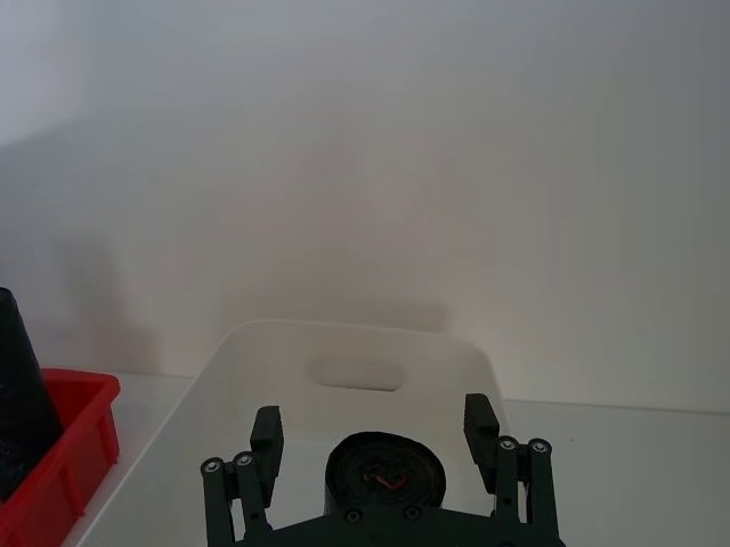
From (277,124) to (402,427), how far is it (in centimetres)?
27.0

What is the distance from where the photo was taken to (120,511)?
8.09 inches

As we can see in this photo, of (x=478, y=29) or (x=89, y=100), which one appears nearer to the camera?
(x=478, y=29)

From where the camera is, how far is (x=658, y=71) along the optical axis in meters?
0.311

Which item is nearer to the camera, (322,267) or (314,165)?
(314,165)

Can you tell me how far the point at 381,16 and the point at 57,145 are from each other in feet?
0.928

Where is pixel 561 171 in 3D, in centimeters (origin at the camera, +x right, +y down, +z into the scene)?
(15.5, -8.1, 35.0)

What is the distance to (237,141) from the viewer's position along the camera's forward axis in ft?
1.181

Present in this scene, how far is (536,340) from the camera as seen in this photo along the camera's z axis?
0.425m

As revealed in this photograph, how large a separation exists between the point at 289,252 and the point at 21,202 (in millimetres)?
241

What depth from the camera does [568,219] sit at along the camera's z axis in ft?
1.207

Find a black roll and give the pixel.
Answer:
(381, 473)

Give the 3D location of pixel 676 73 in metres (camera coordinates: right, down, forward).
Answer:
(0.218, -0.140, 0.310)

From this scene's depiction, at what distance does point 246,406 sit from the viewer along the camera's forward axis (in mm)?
360

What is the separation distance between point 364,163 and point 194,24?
0.159 metres

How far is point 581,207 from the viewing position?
36.2cm

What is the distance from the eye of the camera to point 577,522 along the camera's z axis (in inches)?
13.07
